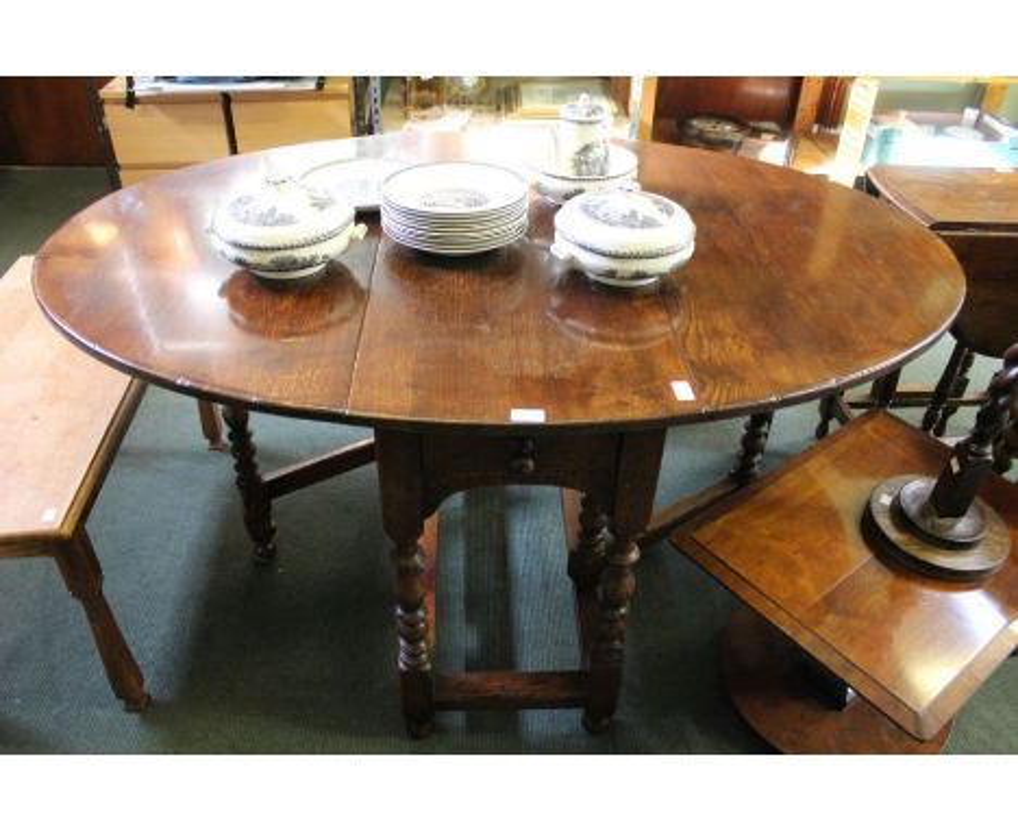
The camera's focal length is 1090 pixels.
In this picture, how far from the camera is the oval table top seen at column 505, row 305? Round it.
Approximately 182 centimetres.
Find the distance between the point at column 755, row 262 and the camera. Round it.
The point at column 755, row 262 sits about 198 centimetres away.
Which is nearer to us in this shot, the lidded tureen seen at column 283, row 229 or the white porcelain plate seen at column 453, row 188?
The nearer one is the lidded tureen.
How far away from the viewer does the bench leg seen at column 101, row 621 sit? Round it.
Close to 213 centimetres.
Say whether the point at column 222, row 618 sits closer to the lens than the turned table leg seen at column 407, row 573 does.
no
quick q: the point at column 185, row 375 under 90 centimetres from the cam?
no
